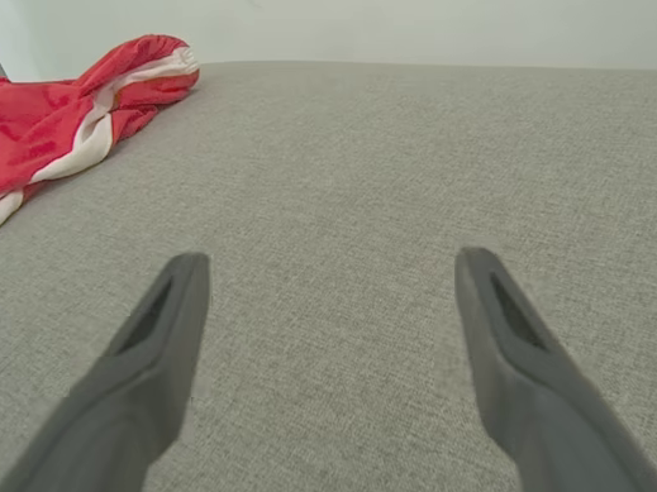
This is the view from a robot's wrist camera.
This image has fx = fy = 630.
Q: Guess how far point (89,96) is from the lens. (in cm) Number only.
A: 43.9
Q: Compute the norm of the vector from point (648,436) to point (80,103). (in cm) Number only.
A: 39.3
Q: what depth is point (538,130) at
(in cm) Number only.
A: 30.5
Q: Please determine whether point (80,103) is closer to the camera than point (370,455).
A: No
